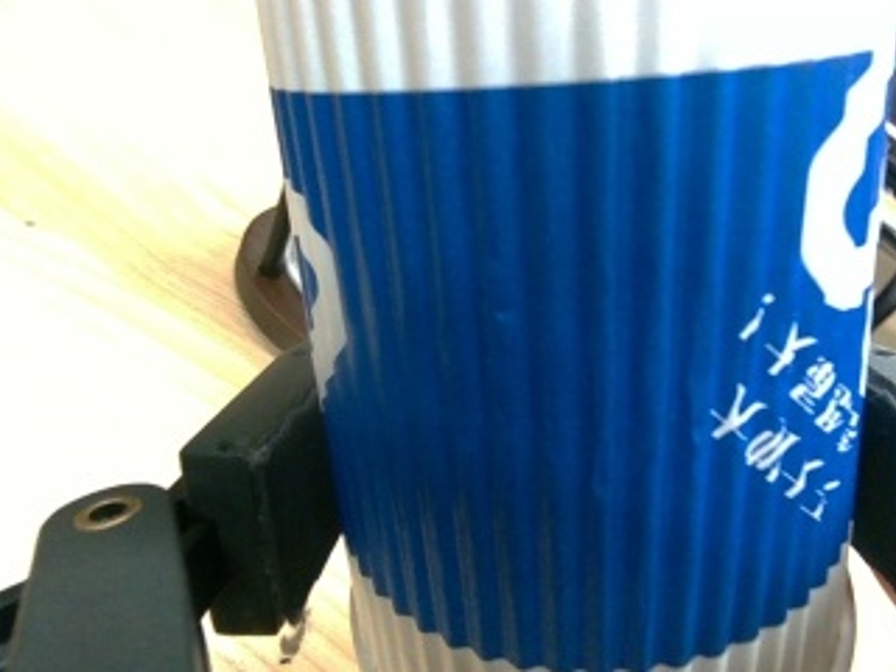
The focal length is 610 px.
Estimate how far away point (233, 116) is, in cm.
29.8
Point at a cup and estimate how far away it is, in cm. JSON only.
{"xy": [572, 337], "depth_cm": 4.9}
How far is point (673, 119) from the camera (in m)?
0.043
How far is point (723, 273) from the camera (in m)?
0.048
